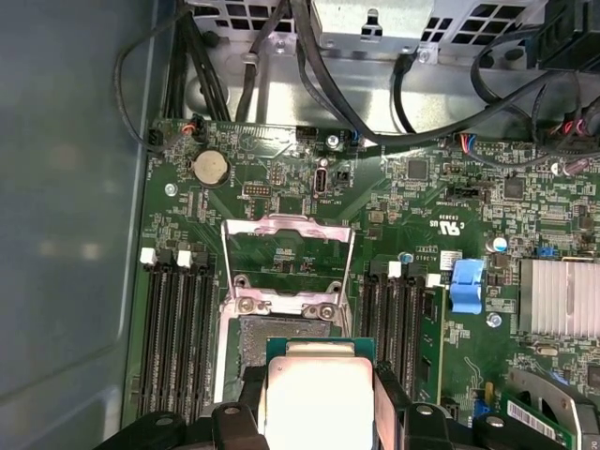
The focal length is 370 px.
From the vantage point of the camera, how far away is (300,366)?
0.480 ft

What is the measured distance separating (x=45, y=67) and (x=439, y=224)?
20.5 cm

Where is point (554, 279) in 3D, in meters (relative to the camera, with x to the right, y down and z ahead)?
(0.144, 0.029, 0.207)

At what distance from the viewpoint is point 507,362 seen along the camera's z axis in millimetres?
213

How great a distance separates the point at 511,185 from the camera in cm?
22.1

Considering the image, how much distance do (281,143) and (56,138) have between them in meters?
0.117

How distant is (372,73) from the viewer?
0.242m

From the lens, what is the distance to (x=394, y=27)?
5.69 inches

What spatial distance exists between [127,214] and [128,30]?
99 millimetres

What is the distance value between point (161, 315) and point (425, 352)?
0.149 metres

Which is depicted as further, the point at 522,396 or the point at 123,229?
the point at 123,229

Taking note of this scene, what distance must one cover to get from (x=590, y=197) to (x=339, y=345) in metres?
0.184

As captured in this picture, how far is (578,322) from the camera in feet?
0.666

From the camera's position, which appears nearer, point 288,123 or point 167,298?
point 167,298

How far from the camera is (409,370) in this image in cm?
21.0

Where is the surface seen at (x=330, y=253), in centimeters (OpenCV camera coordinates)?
(1.9, 1.4, 21.8)

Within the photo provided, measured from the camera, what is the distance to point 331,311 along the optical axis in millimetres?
211

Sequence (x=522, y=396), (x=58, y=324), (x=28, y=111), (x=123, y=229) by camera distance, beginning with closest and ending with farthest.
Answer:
(x=28, y=111)
(x=58, y=324)
(x=522, y=396)
(x=123, y=229)

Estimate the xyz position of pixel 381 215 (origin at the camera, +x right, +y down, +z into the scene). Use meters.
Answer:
(0.049, -0.008, 0.220)

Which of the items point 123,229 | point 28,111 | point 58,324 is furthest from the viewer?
point 123,229

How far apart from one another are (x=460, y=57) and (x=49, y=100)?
0.236 meters

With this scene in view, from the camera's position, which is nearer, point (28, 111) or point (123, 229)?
point (28, 111)

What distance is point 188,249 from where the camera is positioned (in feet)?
0.721
